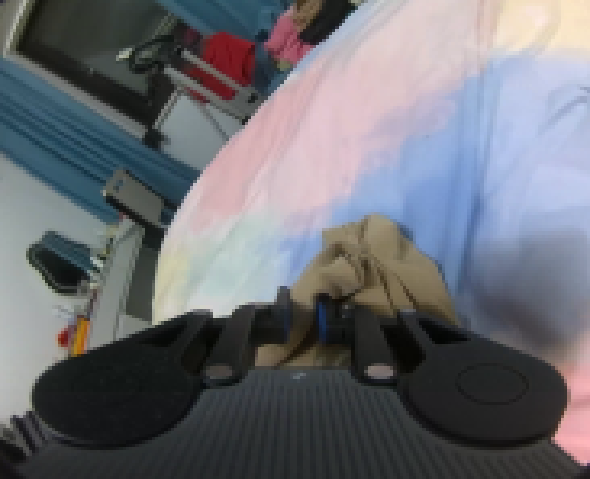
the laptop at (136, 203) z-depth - 119.0 centimeters
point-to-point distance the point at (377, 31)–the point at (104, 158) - 172.3 centimeters
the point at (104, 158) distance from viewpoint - 136.9 centimeters
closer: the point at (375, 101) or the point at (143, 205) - the point at (375, 101)
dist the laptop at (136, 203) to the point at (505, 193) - 141.4 centimeters
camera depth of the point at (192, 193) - 54.3 centimeters
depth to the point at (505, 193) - 13.5 centimeters
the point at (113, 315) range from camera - 101.3 centimeters
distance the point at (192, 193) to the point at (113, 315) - 92.6 centimeters
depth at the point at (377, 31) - 28.8 centimeters
